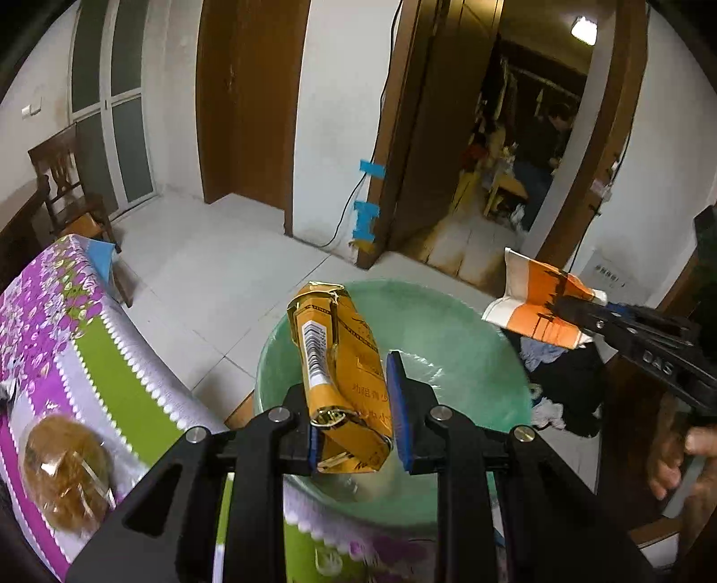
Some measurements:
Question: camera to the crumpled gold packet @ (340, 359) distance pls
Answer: It's about 0.10 metres away.

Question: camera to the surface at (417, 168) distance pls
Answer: It's about 1.31 metres away.

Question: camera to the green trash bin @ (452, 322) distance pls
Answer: It's about 0.29 metres away.

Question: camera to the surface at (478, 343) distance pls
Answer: It's about 0.28 metres away.

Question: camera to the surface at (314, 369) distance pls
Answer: It's about 0.09 metres away.

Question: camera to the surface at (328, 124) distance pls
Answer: It's about 1.03 metres away.

